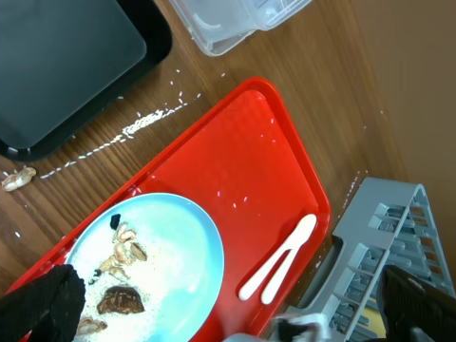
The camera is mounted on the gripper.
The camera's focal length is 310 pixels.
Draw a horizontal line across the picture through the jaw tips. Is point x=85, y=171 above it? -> Yes.
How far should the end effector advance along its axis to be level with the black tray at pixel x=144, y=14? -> Roughly 26.5 centimeters.
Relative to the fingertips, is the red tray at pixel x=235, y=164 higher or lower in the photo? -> The red tray at pixel x=235, y=164 is higher in the photo.
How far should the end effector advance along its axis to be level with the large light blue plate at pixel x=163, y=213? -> Roughly 21.3 centimeters.
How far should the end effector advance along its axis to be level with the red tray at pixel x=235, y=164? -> Roughly 30.0 centimeters.
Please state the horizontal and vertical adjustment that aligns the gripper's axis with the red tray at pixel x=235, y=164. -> Aligning the claw with the red tray at pixel x=235, y=164 in the end effector's frame takes 0.7 centimeters right and 9.9 centimeters down.
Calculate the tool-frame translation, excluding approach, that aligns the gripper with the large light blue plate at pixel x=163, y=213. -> Move the gripper 7.2 centimeters left and 11.8 centimeters down.
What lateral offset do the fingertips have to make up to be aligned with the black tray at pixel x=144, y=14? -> Just about 8.3 centimeters left.
